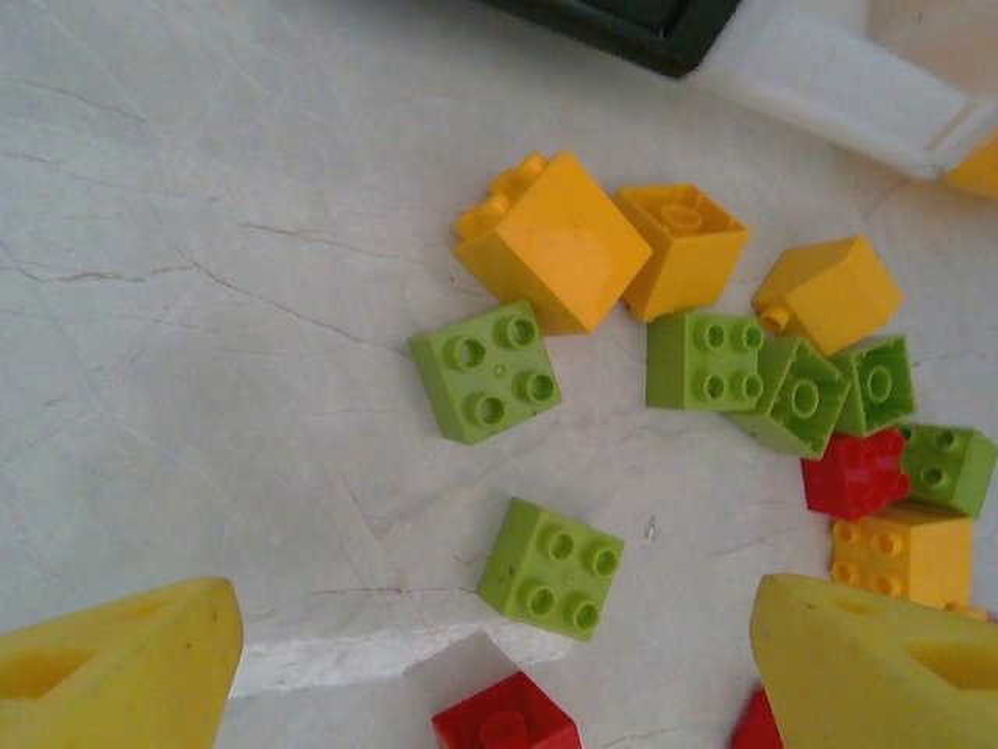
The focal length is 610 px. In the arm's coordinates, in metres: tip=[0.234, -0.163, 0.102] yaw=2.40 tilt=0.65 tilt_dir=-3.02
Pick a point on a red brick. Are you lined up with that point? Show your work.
Red brick: at (502, 721)
Where the gripper would land if it went straight down: (356, 511)
Offset right in the picture ≈ 0.037 m
Offset up in the picture ≈ -0.060 m
Picture right, in the arm's axes = (cos(yaw), sin(yaw)) = (cos(2.40), sin(2.40)) = (-0.737, 0.675)
Picture up, in the arm's axes = (-sin(yaw), cos(yaw)) = (-0.675, -0.737)
Move = offset right * picture right + offset up * picture up = 0.037 * (-0.737, 0.675) + (-0.060) * (-0.675, -0.737) = (0.013, 0.069) m
Target = tip + move = (0.234, -0.163) + (0.013, 0.069) = (0.247, -0.094) m
Length of the move = sqrt(0.013^2 + 0.069^2) = 0.070 m
Lined up (within 0.02 m)? 0.070 >= 0.02, so no
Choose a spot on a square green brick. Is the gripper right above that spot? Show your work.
Square green brick: at (549, 565)
Where the gripper would land if it went straight down: (356, 511)
Offset right in the picture ≈ 0.050 m
Offset up in the picture ≈ -0.016 m
Picture right, in the arm's axes = (cos(yaw), sin(yaw)) = (cos(2.40), sin(2.40)) = (-0.737, 0.675)
Picture up, in the arm's axes = (-sin(yaw), cos(yaw)) = (-0.675, -0.737)
Move = offset right * picture right + offset up * picture up = 0.050 * (-0.737, 0.675) + (-0.016) * (-0.675, -0.737) = (-0.026, 0.046) m
Target = tip + move = (0.234, -0.163) + (-0.026, 0.046) = (0.208, -0.117) m
Length of the move = sqrt((-0.026)^2 + 0.046^2) = 0.053 m
Lined up (within 0.02 m)? 0.053 >= 0.02, so no
